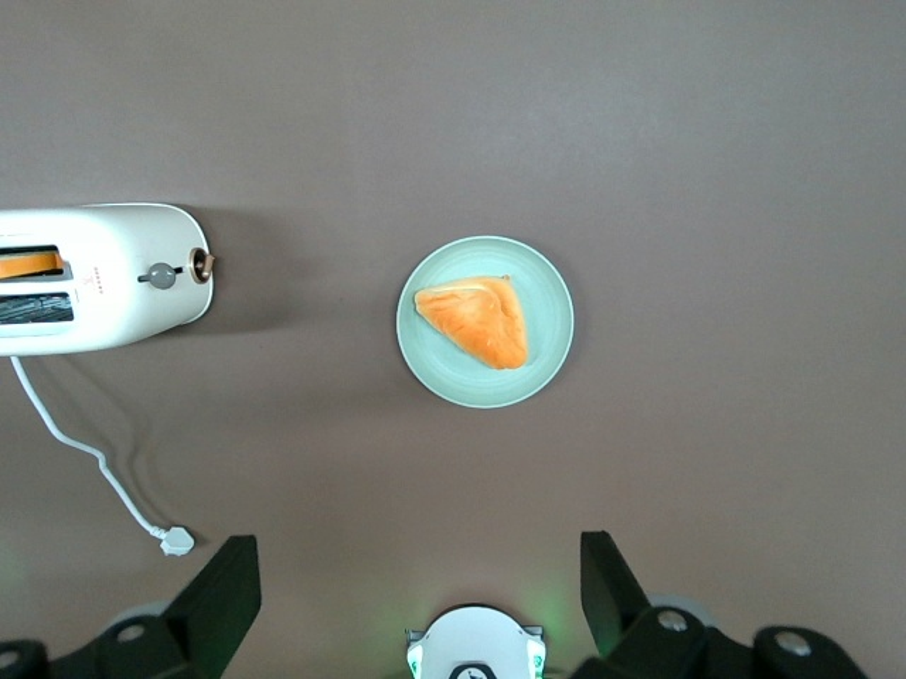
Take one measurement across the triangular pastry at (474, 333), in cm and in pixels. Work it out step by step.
Actual size ≈ 9.6 cm
Endpoints: (462, 281), (482, 363)
Size in pixels = √((482 − 462)² + (363 − 281)²) = 84 px
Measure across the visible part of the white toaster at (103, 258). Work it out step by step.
Actual size ≈ 12.9 cm
Endpoints: (100, 206), (109, 347)
Size in pixels = √((109 − 100)² + (347 − 206)²) = 141 px
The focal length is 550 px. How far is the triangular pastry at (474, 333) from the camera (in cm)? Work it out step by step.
Distance = focal length × actual size ÷ size in pixels = 550 × 9.6 ÷ 84 = 62.9 cm
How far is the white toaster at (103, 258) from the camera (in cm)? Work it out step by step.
Distance = focal length × actual size ÷ size in pixels = 550 × 12.9 ÷ 141 = 50.3 cm
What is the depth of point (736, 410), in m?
0.656
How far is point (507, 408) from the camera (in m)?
0.662
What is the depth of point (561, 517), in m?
0.696
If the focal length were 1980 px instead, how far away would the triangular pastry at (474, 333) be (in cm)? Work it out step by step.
Distance = focal length × actual size ÷ size in pixels = 1980 × 9.6 ÷ 84 = 226.3 cm
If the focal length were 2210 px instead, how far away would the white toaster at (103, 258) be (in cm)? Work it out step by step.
Distance = focal length × actual size ÷ size in pixels = 2210 × 12.9 ÷ 141 = 202.2 cm
